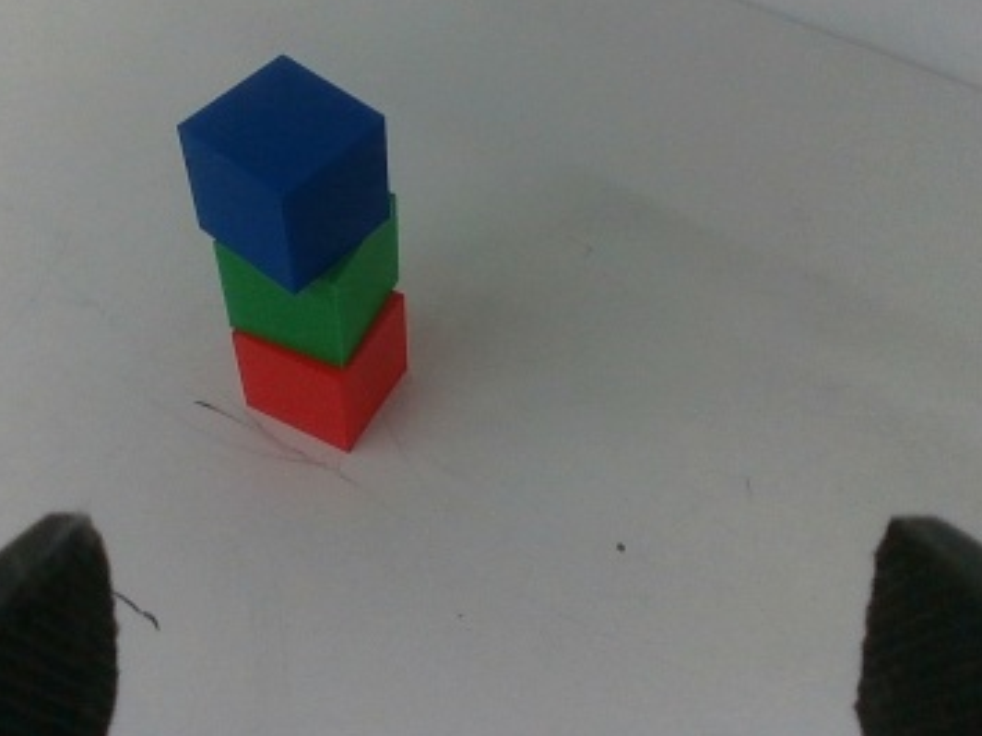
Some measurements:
**Question:** What's the lateral misalignment of the red cube seen at 313,394 relative to the jaws (inches)?
**Answer:** 2.1 to the left

**Question:** The gripper needs to line up with the blue cube seen at 283,142; what side-to-side move does that take (inches)?
**Answer:** 2.2 to the left

**Question:** How far does the green cube seen at 313,319 sit to either side of the jaws (inches)?
**Answer:** 2.0 to the left

